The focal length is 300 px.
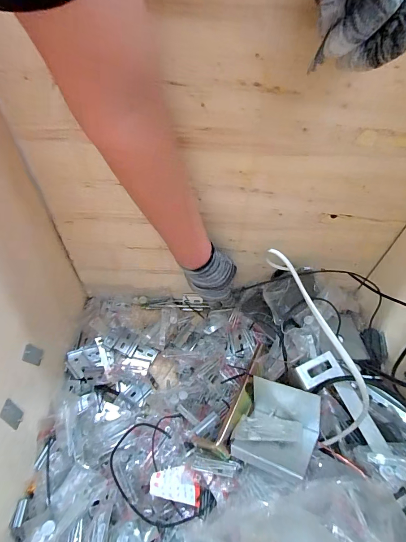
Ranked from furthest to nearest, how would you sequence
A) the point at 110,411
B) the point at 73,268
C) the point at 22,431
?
1. the point at 73,268
2. the point at 110,411
3. the point at 22,431

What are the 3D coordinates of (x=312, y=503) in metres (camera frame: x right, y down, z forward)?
(0.115, 0.245, 0.322)

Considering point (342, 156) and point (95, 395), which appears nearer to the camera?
point (342, 156)

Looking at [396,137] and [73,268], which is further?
[73,268]

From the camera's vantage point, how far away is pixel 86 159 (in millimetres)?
379

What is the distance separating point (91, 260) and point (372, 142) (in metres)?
0.44

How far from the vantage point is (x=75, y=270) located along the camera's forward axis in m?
0.54

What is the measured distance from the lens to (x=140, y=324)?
0.58m

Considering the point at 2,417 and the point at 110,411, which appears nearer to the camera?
the point at 2,417

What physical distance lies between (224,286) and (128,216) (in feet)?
0.58

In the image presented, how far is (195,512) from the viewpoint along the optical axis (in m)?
0.38

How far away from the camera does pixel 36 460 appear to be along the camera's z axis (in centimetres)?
42.4

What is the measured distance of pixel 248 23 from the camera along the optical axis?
278 millimetres

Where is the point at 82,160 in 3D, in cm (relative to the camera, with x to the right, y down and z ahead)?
(-15.0, -13.8, 37.9)

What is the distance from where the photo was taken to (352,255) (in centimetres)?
48.2

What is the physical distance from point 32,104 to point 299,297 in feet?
1.42

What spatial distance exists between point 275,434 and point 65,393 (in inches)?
13.19

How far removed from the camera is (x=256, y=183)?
404mm

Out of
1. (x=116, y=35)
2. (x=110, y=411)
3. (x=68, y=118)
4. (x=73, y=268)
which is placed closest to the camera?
(x=116, y=35)

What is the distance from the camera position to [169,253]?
0.49 m

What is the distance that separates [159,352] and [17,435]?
23.5cm

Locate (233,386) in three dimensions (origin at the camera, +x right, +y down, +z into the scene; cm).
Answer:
(5.0, 18.8, 49.5)

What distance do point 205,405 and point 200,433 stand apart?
0.229 ft
